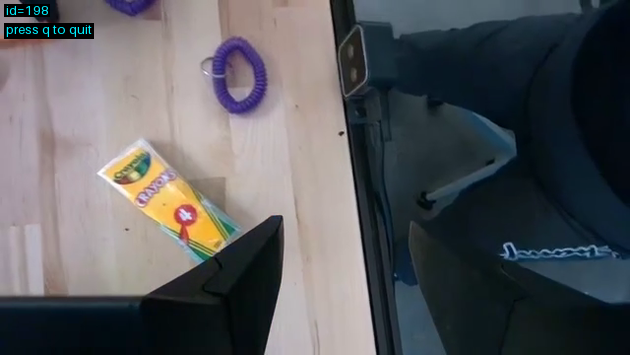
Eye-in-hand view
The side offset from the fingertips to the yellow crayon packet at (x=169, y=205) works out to 11.1 cm to the left.
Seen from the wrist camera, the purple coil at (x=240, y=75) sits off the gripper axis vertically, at 4.7 cm up.
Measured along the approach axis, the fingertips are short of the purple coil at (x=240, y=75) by 17.1 cm.
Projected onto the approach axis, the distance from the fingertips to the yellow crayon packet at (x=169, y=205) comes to 10.2 cm.
